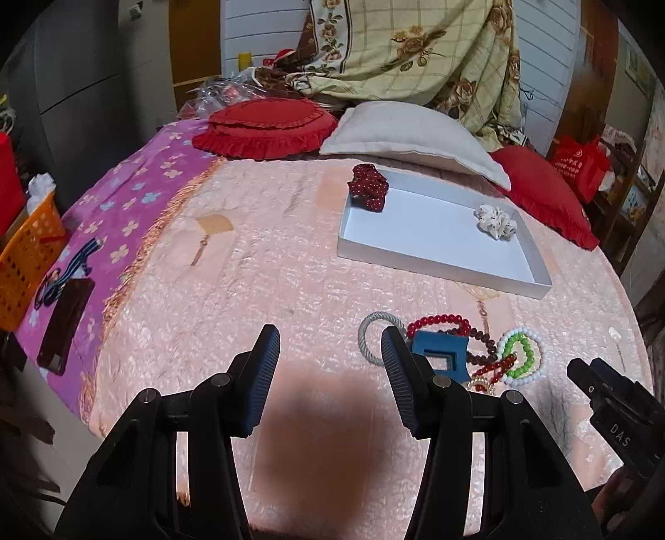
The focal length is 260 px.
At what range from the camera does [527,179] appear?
0.47m

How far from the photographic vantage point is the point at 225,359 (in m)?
0.23

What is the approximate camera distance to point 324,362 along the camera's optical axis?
9.22 inches

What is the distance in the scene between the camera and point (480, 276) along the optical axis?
0.29 m

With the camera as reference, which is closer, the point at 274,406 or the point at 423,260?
the point at 274,406

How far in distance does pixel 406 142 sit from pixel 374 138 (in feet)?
0.22

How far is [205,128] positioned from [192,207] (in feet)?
1.48

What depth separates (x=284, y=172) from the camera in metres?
0.46

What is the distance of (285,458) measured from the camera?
0.561ft

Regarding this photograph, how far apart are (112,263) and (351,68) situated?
101.8 centimetres

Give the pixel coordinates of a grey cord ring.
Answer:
[368,337]

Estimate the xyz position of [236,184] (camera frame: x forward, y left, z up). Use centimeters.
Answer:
(43.0, 17.0, 16.1)

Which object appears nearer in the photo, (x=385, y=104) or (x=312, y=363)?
(x=312, y=363)

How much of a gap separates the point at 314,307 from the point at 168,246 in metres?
0.24

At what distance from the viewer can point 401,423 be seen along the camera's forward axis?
19.6 cm

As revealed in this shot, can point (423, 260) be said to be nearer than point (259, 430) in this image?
No

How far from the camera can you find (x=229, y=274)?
0.968 feet

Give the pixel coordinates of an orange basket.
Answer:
(29, 249)

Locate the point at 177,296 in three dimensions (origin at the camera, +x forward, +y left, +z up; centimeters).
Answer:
(26.8, 18.2, -2.9)
